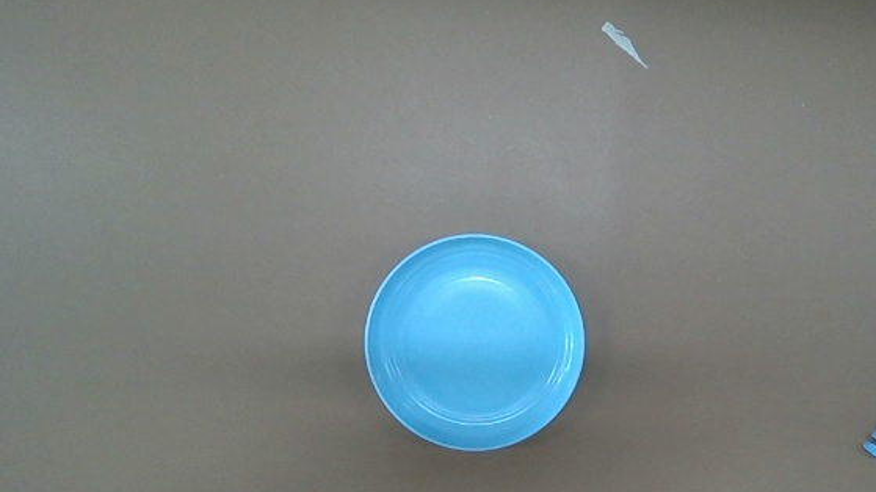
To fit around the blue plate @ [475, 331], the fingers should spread 19.5 cm.
